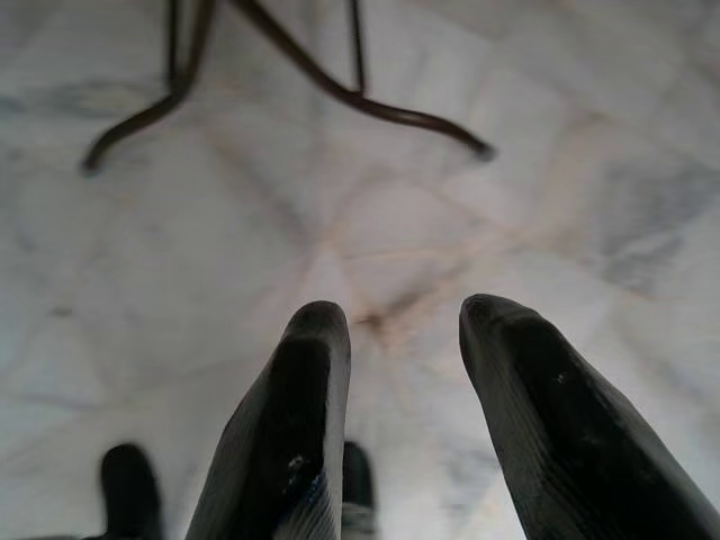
> Please verify whether the lens is less than 30 millimetres from the spot at x=520, y=362.
nope
> Please verify whether the lens is less than 500 millimetres from the spot at x=198, y=255.
nope
> Please verify whether the lens is less than 400 millimetres from the spot at x=687, y=60.
nope
> Please verify whether the lens is less than 500 millimetres from the spot at x=593, y=81.
nope
> Please verify whether the lens is less than 2000 millimetres from the spot at x=146, y=84.
yep
> Please verify whether the lens is less than 1400 millimetres from the spot at x=38, y=187.
yep
> What's the range from the camera to the spot at x=298, y=380?
approx. 65 millimetres
> How far would I have to move to get from the spot at x=298, y=380 to the spot at x=687, y=60 in a straight line?
approx. 1004 millimetres
